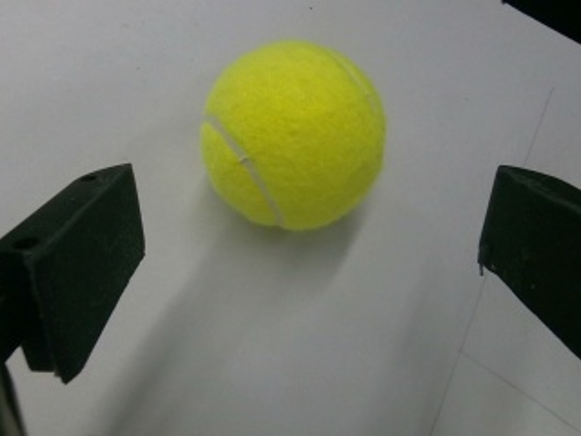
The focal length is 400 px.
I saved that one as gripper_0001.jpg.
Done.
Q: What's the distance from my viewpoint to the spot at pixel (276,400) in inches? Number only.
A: 5.4
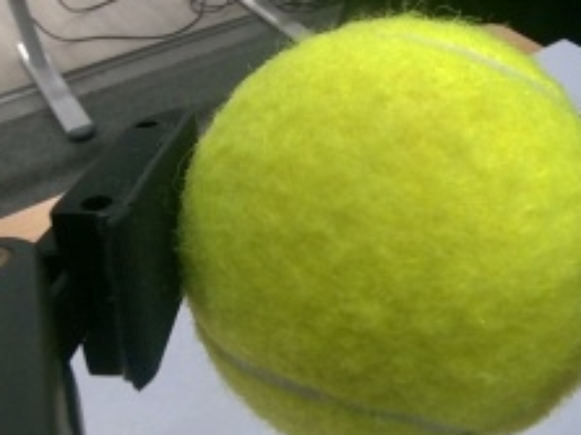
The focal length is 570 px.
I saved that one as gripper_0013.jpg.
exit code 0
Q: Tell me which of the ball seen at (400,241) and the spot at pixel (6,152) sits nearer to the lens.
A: ball seen at (400,241)
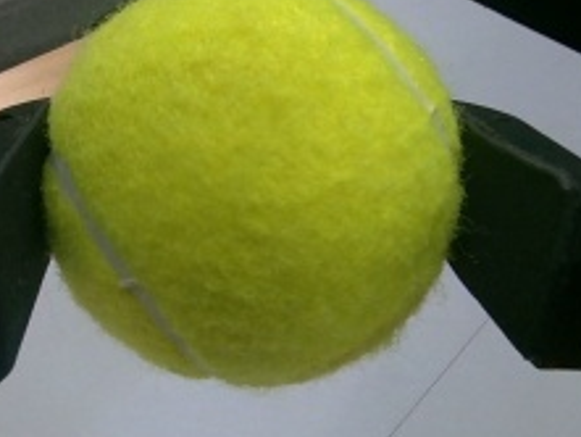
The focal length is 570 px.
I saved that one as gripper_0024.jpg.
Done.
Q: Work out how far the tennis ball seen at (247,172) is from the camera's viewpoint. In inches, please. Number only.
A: 3.1
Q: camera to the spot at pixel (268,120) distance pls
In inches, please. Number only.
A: 3.1
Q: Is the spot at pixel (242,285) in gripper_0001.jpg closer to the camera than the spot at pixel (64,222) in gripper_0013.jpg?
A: nope
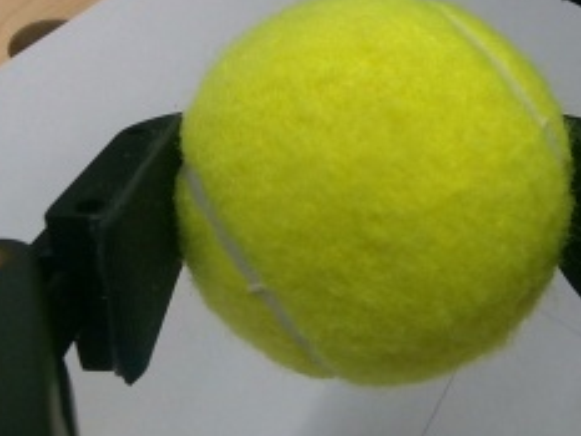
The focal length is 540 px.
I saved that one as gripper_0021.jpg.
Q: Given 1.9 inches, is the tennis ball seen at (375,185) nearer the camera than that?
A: nope
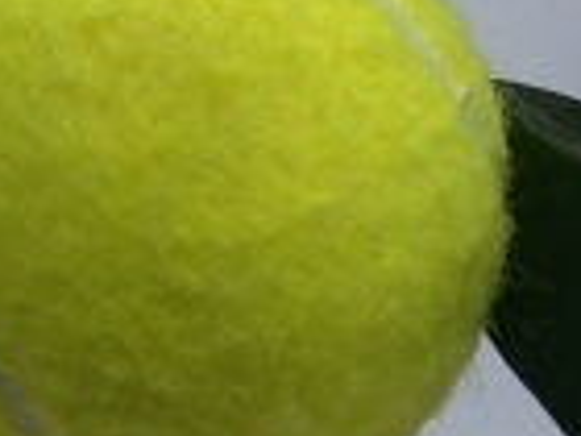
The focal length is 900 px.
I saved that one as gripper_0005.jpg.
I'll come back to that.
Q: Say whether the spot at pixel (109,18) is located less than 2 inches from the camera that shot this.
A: nope
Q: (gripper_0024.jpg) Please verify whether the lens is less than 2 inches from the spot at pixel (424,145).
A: nope
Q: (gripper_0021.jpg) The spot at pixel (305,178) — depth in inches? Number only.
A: 3.2
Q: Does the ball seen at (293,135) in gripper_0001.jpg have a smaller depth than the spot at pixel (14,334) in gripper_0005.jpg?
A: nope
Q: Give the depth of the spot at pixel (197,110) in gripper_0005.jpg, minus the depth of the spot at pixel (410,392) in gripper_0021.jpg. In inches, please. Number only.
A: -6.0
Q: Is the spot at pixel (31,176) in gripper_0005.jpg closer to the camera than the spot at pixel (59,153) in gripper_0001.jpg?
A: yep
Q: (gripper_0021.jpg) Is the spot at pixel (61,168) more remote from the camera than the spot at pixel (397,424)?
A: yep
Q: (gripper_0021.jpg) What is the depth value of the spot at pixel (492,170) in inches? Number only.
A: 3.1
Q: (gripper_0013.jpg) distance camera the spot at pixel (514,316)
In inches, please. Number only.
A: 2.9
